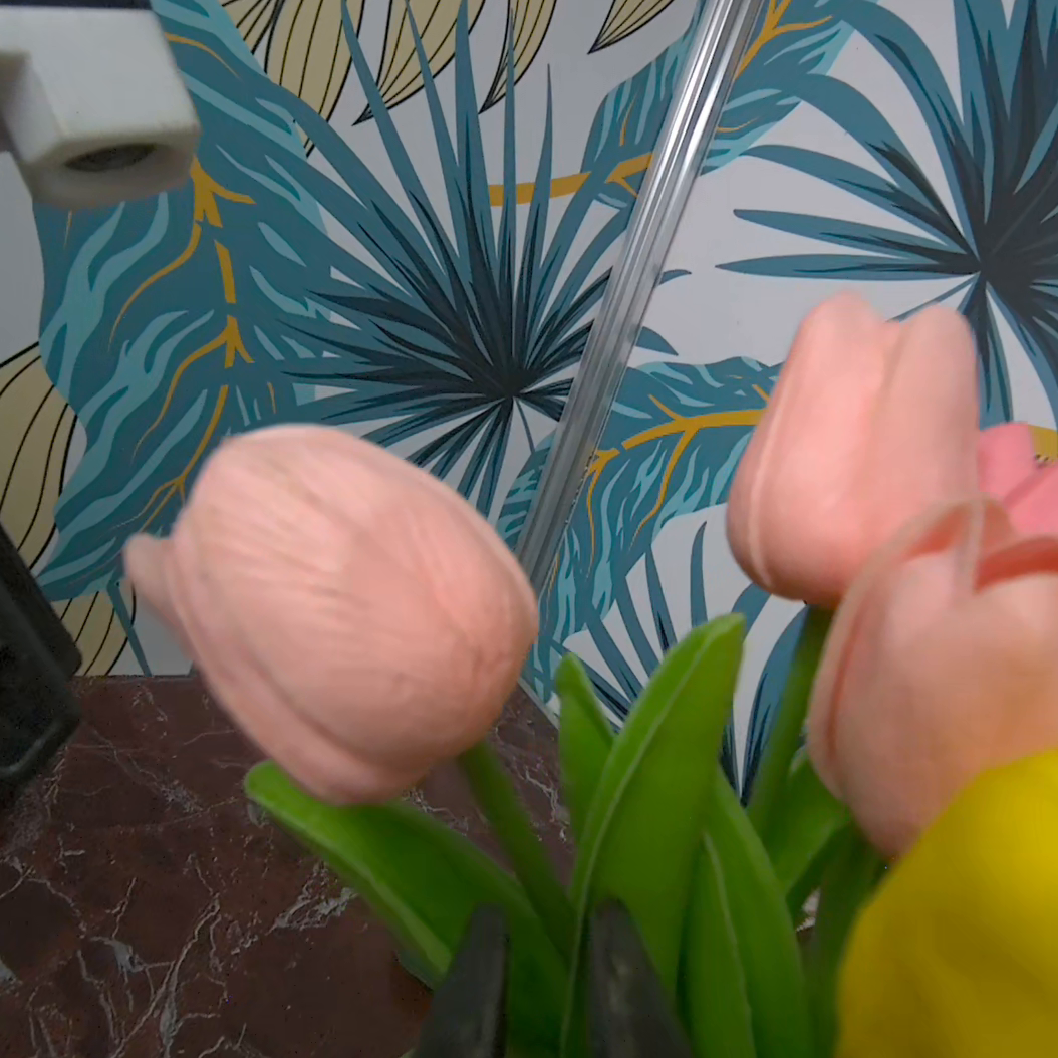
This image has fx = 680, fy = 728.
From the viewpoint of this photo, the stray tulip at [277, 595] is 8.3 cm away.
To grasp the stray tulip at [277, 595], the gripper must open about 4.8 cm.
